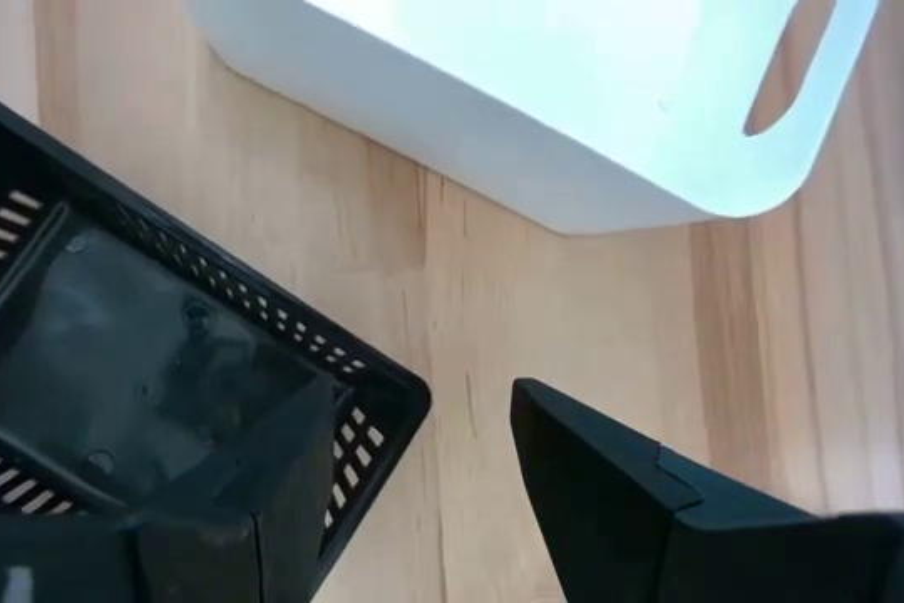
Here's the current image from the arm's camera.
How far vertically does the white basket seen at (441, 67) sit from the gripper's forward line, in the gripper's own frame?
Answer:
Up by 0.063 meters.
What lateral offset separates the white basket from the gripper's fingertips?
Answer:
Right by 0.004 meters.
How far ahead, along the approach direction, is the white basket from the gripper fingers?
Answer:
0.046 meters.
